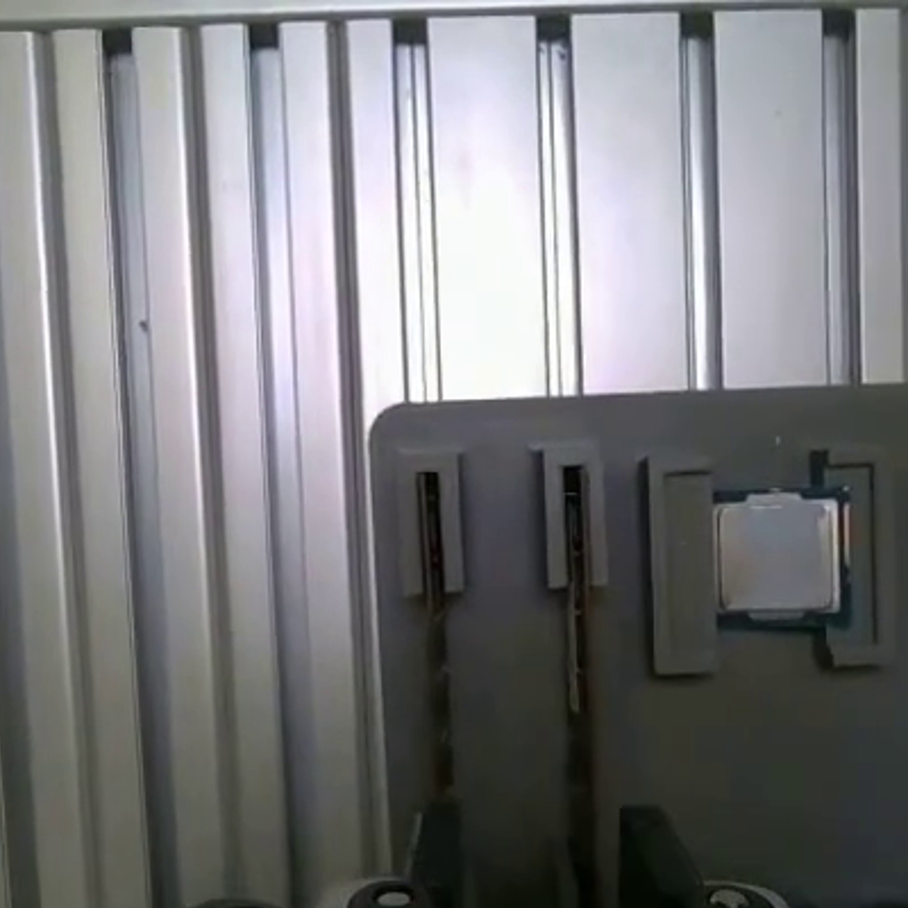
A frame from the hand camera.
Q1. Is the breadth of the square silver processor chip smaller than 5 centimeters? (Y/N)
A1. Y.

